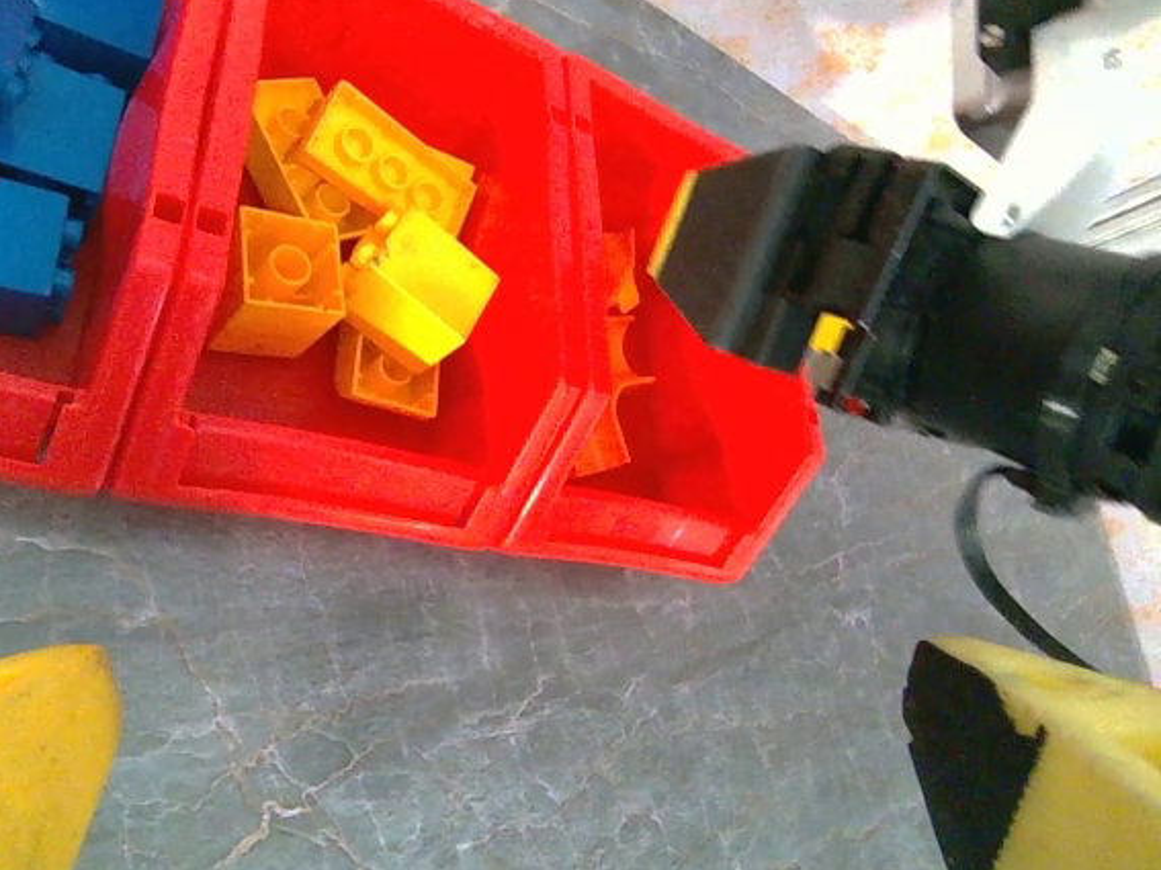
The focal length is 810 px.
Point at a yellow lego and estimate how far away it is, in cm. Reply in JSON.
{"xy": [285, 279], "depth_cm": 23.9}
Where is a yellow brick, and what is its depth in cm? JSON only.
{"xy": [357, 148], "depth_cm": 28.3}
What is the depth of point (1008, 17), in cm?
20.6
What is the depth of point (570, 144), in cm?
28.2
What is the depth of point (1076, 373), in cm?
17.8
